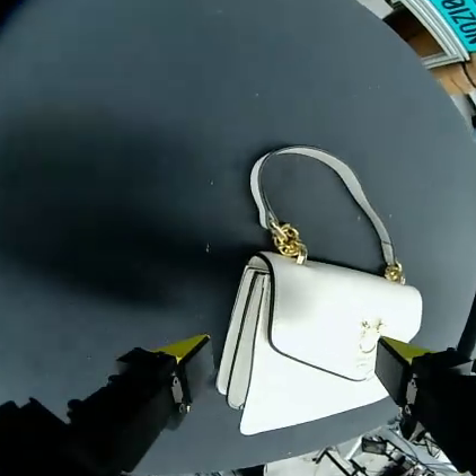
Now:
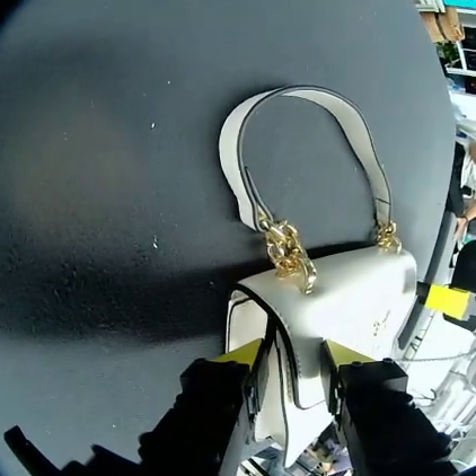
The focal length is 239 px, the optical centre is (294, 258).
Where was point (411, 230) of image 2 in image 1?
[436, 280]
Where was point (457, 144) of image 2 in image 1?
out of view
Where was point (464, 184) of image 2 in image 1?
out of view
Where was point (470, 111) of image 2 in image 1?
out of view
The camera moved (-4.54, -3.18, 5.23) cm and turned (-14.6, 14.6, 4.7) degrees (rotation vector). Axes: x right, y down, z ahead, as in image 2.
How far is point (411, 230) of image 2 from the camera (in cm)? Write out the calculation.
Same point in image 1: (436, 280)
Lens distortion: too large to triangulate
Depth by eye ~ 35.6 cm
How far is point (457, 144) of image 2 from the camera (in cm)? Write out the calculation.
Same point in image 1: out of view, so can't triangulate
Depth by eye ~ 115.1 cm
